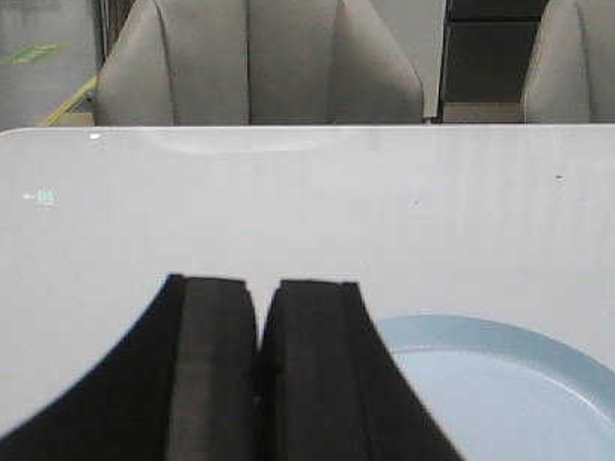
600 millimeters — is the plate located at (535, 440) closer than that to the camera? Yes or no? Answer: Yes.
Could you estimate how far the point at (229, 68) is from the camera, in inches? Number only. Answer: 45.3
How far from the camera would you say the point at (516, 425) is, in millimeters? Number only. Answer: 410
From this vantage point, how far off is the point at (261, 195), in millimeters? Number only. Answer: 699
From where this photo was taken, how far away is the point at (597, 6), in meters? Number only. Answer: 1.064
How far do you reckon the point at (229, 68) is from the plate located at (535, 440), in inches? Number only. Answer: 34.2
